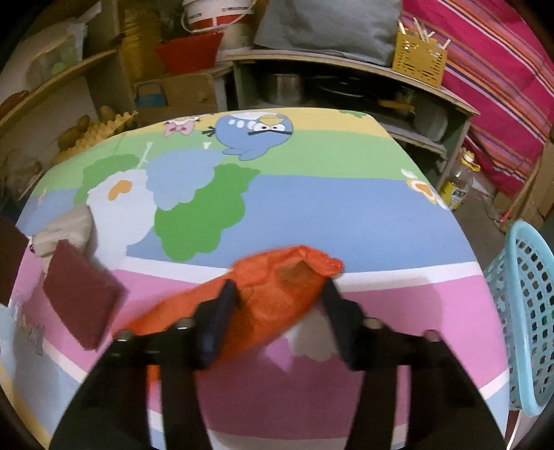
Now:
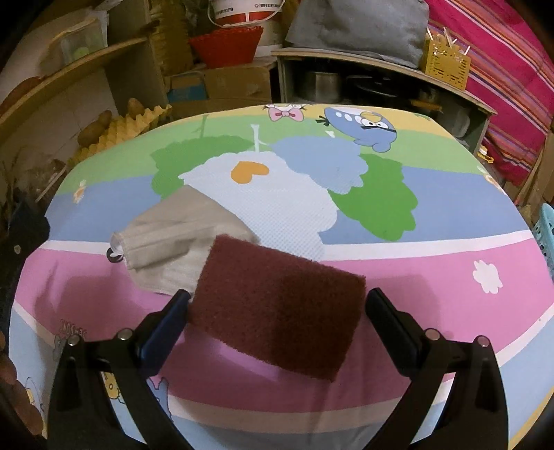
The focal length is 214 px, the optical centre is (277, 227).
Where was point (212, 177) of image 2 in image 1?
[100, 193]
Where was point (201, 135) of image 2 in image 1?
[114, 154]
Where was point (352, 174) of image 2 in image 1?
[187, 189]
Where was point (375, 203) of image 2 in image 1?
[187, 220]
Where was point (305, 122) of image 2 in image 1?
[192, 134]
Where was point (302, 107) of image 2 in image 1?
[198, 119]
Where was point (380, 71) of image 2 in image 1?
[348, 70]
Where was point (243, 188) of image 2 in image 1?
[108, 205]
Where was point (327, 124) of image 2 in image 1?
[212, 134]
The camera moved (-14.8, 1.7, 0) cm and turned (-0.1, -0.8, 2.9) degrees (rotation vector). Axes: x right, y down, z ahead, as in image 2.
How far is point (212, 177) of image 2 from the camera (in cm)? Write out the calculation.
In image 1: (100, 193)
Lens distortion: too large to triangulate
Estimated depth ≈ 19.0 cm
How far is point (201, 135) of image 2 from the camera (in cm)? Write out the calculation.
In image 1: (114, 154)
Lens distortion: too large to triangulate
Estimated depth ≈ 23.6 cm
